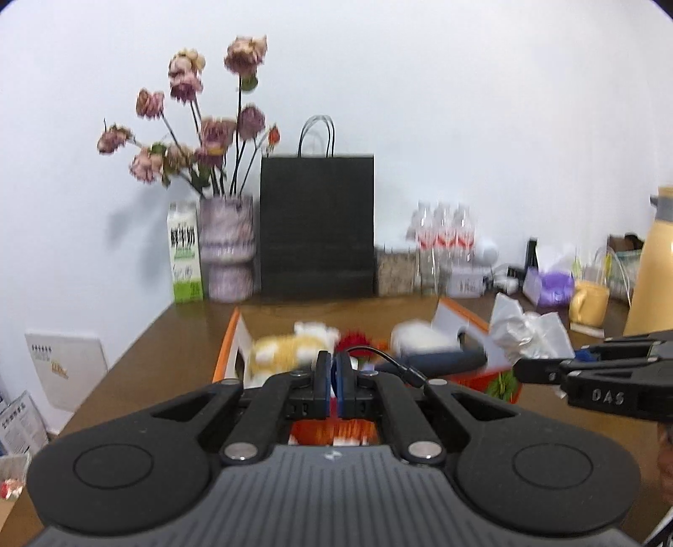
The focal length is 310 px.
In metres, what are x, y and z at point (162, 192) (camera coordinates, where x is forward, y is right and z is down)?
(0.721, -0.456, -0.235)

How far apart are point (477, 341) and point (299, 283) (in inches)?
16.67

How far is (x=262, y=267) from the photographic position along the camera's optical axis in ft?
2.261

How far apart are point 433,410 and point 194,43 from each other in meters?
0.968

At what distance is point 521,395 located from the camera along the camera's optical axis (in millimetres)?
335

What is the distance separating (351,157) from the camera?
0.655 m

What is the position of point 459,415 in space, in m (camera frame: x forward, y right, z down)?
(0.071, 0.032, 0.034)

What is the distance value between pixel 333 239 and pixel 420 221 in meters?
0.254

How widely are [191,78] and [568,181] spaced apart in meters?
1.160

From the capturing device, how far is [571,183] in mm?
847

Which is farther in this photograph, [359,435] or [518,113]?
[518,113]

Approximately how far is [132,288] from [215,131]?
0.537 metres

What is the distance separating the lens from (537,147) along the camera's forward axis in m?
0.801

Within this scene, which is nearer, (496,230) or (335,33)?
(335,33)

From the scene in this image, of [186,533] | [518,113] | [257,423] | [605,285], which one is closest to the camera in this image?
[186,533]

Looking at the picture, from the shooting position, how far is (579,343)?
45.1 cm

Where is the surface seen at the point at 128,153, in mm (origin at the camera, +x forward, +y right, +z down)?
(678, -566, -352)

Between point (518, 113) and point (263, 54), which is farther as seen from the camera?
point (518, 113)

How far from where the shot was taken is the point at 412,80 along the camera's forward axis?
71.6 centimetres

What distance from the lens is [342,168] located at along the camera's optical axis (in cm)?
66.0

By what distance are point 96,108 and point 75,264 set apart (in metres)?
0.479

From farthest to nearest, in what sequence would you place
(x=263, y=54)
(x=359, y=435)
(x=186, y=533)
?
1. (x=263, y=54)
2. (x=359, y=435)
3. (x=186, y=533)

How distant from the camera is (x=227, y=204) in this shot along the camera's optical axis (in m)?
0.636
